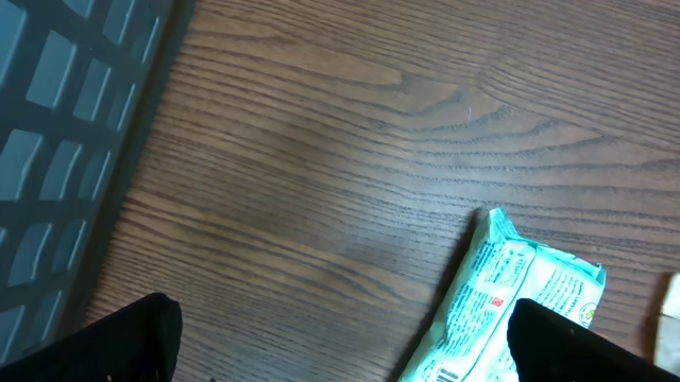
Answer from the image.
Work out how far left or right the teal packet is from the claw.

Right: 92 mm.

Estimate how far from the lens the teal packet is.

Around 181 mm.

